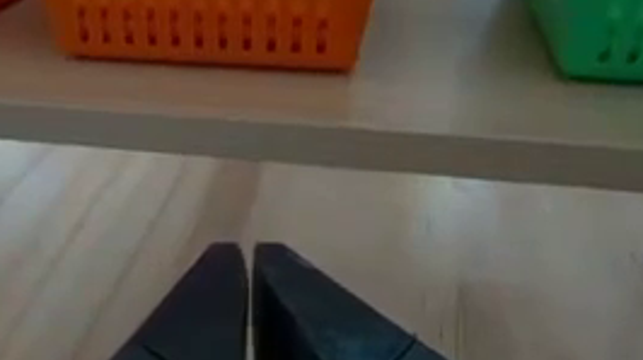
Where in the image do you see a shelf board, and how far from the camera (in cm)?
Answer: [375, 97], 22.2 cm
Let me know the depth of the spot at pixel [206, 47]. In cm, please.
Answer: The spot at pixel [206, 47] sits about 23.1 cm away.
